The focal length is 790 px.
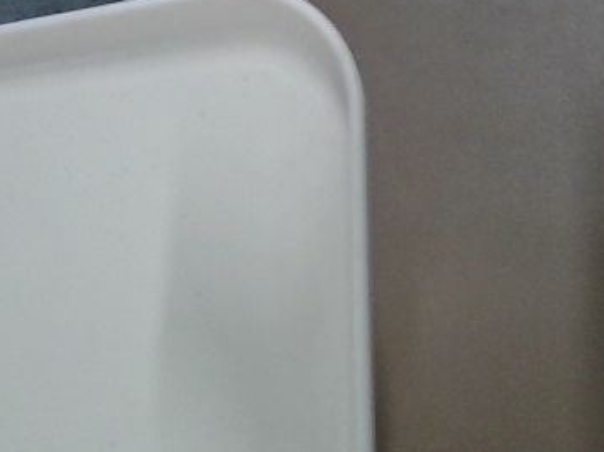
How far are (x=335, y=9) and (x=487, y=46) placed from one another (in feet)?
0.221

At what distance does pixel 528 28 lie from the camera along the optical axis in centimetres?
31.1

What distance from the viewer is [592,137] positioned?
0.299m

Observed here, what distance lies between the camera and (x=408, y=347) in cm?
30.9

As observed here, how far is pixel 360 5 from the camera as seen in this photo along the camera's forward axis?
1.092 ft

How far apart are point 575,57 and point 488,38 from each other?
0.113ft

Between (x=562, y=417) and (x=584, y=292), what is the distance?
46 millimetres

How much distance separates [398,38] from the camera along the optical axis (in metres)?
0.326

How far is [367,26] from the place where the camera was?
33.1 cm

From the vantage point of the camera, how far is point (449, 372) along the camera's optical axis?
0.304 meters

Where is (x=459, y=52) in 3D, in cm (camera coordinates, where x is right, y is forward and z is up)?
(6.4, 31.8, 7.1)

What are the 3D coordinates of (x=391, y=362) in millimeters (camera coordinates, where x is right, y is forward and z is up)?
(35, 310, -53)

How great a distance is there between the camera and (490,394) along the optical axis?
0.980ft

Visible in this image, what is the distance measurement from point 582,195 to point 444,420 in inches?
3.91

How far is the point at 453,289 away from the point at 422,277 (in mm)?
13

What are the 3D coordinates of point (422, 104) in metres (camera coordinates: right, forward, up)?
(0.049, 0.320, 0.050)

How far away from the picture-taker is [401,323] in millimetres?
311
